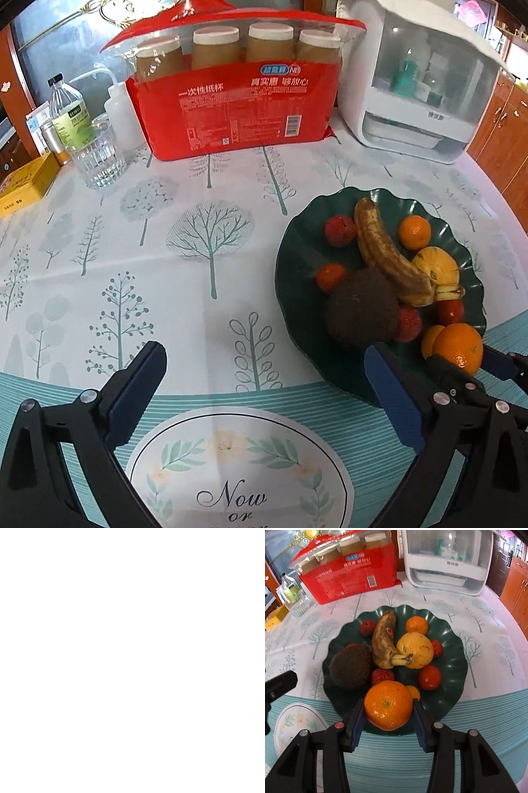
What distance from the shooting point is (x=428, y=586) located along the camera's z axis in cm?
32.5

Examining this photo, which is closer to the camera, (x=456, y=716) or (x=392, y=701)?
(x=392, y=701)

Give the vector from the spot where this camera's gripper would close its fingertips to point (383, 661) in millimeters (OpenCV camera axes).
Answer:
(-8, -44, 24)

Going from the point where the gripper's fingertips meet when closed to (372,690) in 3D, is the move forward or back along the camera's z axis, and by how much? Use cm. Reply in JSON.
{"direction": "back", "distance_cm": 1.9}

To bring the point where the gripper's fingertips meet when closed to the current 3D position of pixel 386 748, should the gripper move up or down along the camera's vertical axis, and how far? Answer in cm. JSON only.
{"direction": "down", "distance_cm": 8.1}

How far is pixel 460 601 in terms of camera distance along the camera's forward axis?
0.29m

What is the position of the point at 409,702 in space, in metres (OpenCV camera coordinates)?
(0.011, 0.036, 0.105)

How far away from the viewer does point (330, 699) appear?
0.527 ft

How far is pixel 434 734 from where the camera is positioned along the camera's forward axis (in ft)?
0.23

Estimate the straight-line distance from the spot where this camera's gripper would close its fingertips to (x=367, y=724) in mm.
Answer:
51

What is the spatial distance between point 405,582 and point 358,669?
0.36 m

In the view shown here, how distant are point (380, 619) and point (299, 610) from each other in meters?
0.38

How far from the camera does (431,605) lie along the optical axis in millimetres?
282

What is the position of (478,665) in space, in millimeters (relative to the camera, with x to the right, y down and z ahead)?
(156, 5, 196)

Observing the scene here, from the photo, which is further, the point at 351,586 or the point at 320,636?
the point at 351,586

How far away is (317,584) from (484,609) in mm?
500

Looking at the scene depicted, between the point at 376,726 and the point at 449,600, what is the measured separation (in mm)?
343

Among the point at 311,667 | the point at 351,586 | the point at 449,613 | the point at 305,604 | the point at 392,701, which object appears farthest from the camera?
the point at 305,604

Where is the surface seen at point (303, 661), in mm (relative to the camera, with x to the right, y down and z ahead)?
(-221, -4, 233)

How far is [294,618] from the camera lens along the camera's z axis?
13.82 inches

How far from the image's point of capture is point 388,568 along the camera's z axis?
0.933ft

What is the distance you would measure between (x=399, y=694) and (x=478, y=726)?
0.516ft

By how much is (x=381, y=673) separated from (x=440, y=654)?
10.3 centimetres

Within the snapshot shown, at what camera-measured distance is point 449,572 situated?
249mm

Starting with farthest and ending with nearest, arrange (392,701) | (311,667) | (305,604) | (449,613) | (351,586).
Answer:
(305,604) → (351,586) → (449,613) → (311,667) → (392,701)

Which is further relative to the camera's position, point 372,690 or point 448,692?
point 448,692

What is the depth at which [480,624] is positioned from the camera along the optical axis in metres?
0.25
